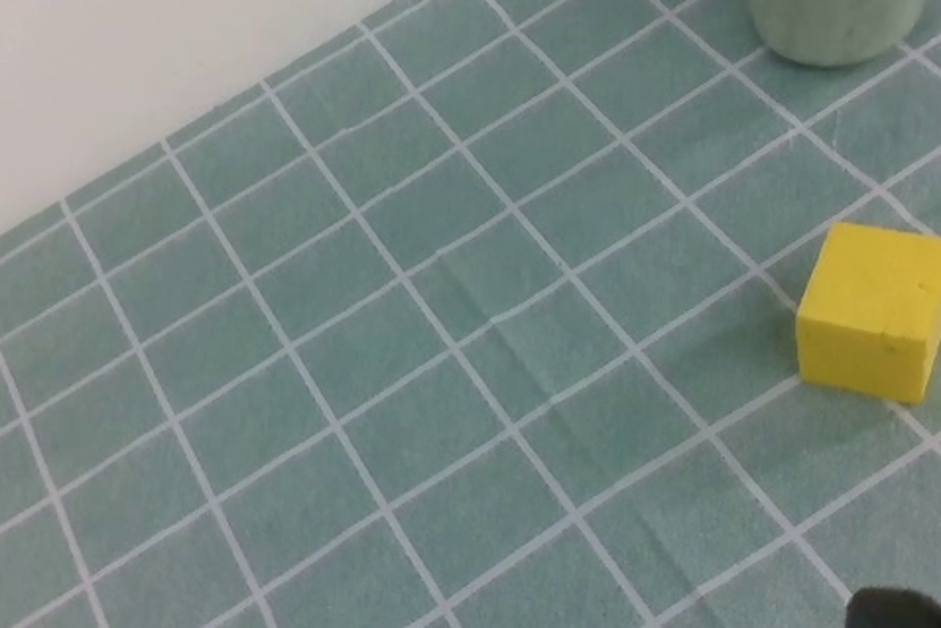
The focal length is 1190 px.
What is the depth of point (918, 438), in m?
0.358
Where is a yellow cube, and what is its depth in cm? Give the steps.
Position in the image: (880, 306)
Edges: (856, 391), (891, 229)
Size in the image = sqrt((891 - 856)**2 + (391 - 229)**2) = 166 px
Physical size ~ 5.0 cm
Distance = focal length * physical size / size in the image = 1190 * 5.0 / 166 = 35.8 cm
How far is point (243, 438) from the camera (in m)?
0.425
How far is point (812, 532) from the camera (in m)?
0.350
